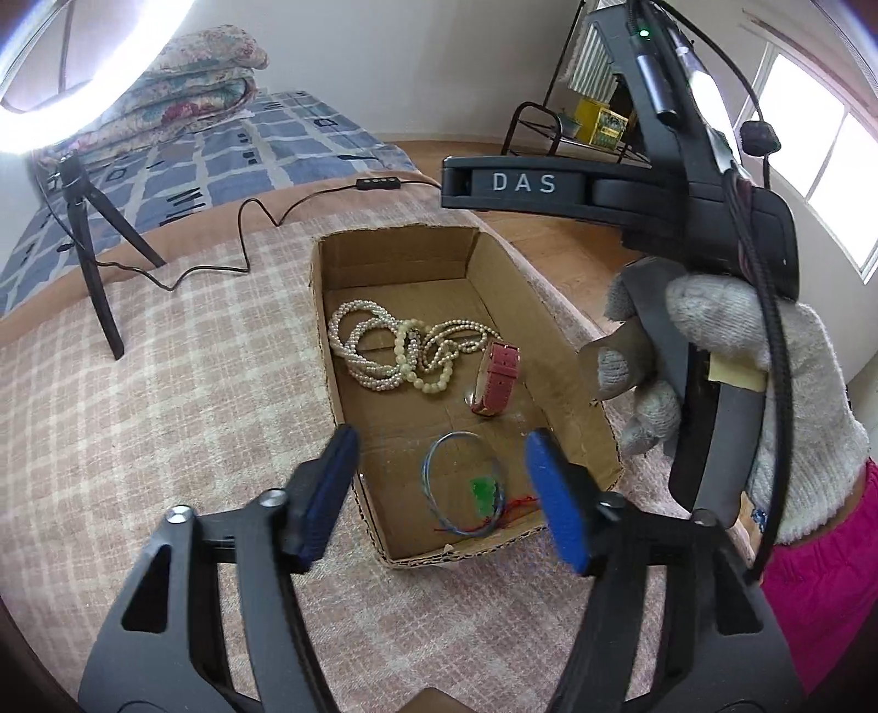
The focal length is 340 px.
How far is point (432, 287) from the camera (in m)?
0.34
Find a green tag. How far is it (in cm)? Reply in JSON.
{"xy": [483, 486], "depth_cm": 21.8}
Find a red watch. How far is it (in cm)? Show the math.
Position in the image: (498, 369)
Opposite edges: (487, 415), (505, 343)
Size in the image = √((505 − 487)² + (415 − 343)²) = 74 px
Real size ≈ 5.2 cm
Distance = focal length × real size / size in the image = 340 × 5.2 / 74 = 23.9 cm
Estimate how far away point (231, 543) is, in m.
0.06
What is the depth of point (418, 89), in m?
1.34
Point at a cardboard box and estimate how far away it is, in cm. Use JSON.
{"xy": [428, 273], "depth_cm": 33.9}
